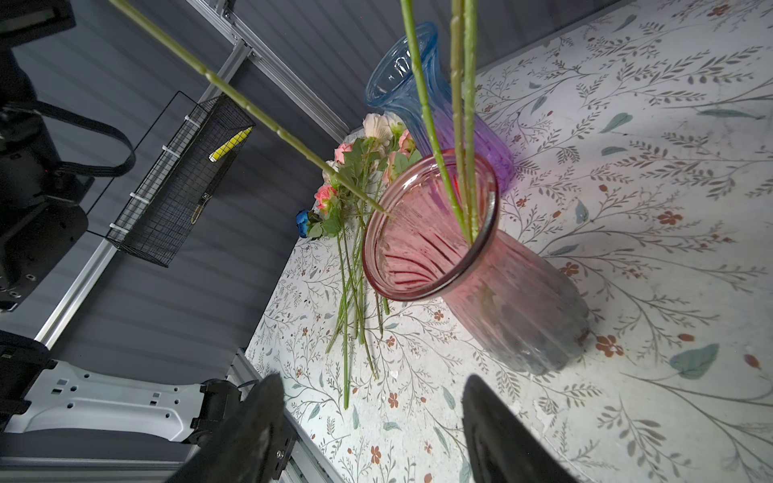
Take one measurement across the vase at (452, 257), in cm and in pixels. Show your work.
True size ≈ 20.9 cm
Edge pixels: (397, 178), (535, 374)
Apparent size = sqrt((535 - 397)^2 + (374 - 178)^2) = 240 px
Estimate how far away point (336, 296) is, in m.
0.564
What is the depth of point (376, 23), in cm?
60.5
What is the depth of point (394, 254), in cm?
19.9
